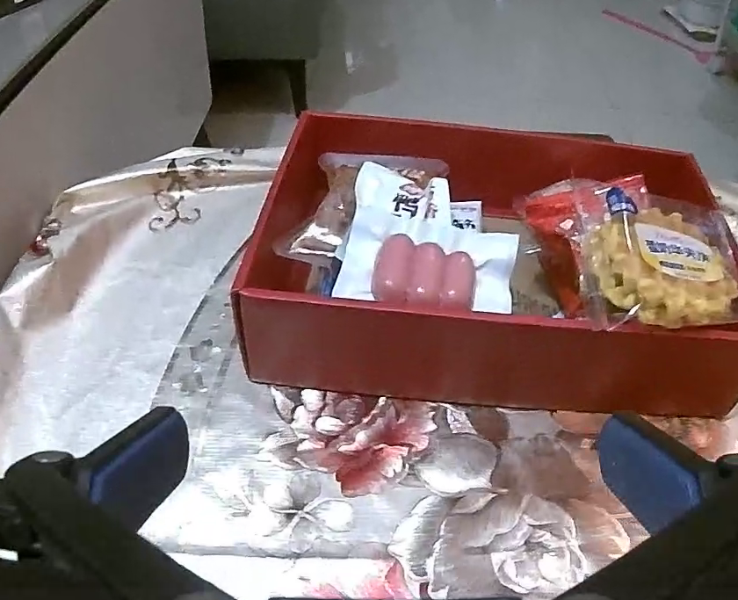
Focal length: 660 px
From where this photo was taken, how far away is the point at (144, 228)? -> 0.445 meters
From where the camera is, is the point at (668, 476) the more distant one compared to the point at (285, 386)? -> no
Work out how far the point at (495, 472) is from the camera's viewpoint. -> 0.321 meters
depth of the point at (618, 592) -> 0.063 meters
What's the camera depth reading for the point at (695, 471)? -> 0.095 meters
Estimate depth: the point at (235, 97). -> 1.118 meters
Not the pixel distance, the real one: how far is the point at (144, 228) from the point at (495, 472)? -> 0.290 meters
